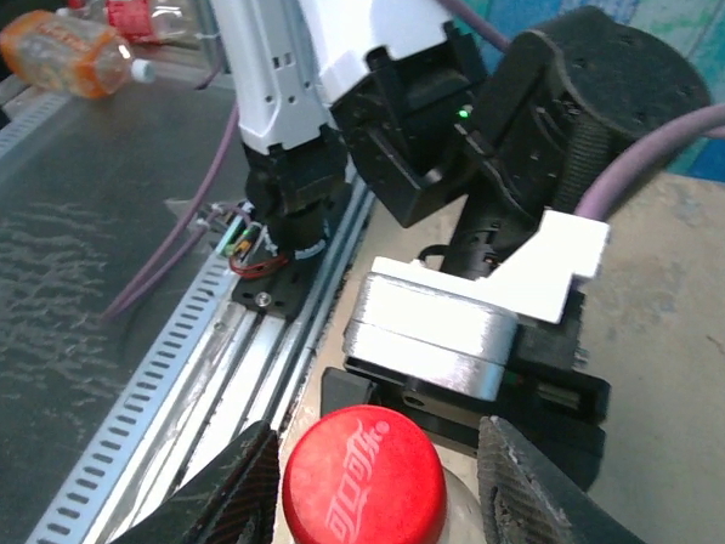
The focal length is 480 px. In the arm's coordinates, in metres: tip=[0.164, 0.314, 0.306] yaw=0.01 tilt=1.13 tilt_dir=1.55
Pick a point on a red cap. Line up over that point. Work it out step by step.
Red cap: at (363, 488)
Where the gripper would land: (379, 444)
Error right in the image ≈ -0.003 m
Error up in the image ≈ -0.010 m
Image right, in the arm's axes = (cos(yaw), sin(yaw)) = (cos(0.01), sin(0.01)) = (1.000, 0.010)
Image up, in the arm's axes = (-sin(yaw), cos(yaw)) = (-0.010, 1.000)
Move = error right · image right + error up · image up = -0.003 · (1.000, 0.010) + (-0.010) · (-0.010, 1.000) = (-0.003, -0.010) m
Target = tip + move = (0.164, 0.314) + (-0.003, -0.010) = (0.161, 0.304) m
Length of the move = √((-0.003)² + (-0.010)²) = 0.010 m
Lined up before the move (within 0.02 m)? 0.010 < 0.02, so yes
